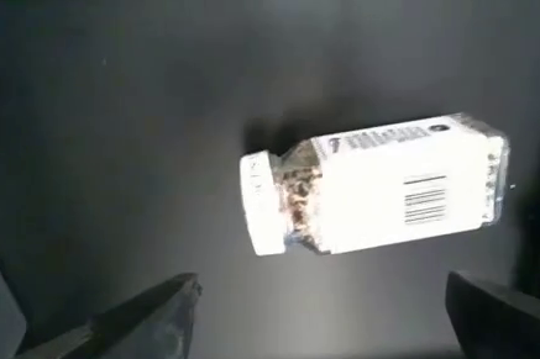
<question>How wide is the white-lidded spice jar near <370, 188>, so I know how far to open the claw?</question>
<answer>I'd estimate 5.5 centimetres.</answer>
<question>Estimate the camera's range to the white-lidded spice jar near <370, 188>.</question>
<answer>That's 16.7 centimetres.</answer>
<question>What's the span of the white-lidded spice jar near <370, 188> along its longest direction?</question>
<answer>It's about 11.3 centimetres long.</answer>
